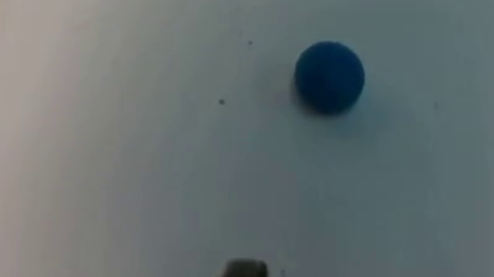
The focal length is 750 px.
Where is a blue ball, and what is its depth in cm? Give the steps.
Position in the image: (328, 73)
Endpoints: (329, 42), (329, 113)
Size in pixels = 113 - 42 = 71 px
True size: about 4.2 cm
Distance = focal length * true size / size in pixels = 750 * 4.2 / 71 = 44.4 cm
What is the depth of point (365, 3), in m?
0.506
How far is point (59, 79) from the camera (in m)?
0.483
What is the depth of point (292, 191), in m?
0.434
